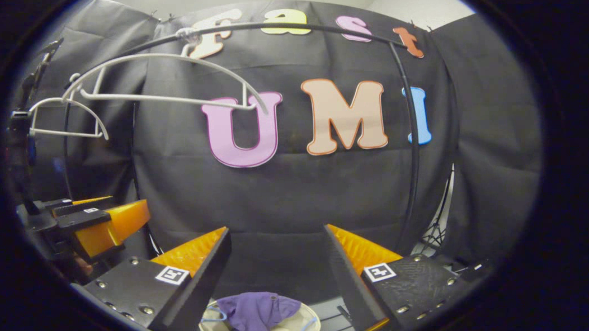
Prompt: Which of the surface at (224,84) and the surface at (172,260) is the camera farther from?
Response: the surface at (224,84)

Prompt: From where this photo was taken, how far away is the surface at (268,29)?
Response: 56.0 centimeters

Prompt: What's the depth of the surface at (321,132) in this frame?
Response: 62.1 centimeters

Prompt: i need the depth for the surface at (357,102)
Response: 61.7 centimeters

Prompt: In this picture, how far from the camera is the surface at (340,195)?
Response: 66.7 centimeters

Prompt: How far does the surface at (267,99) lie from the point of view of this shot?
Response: 58.2 centimeters

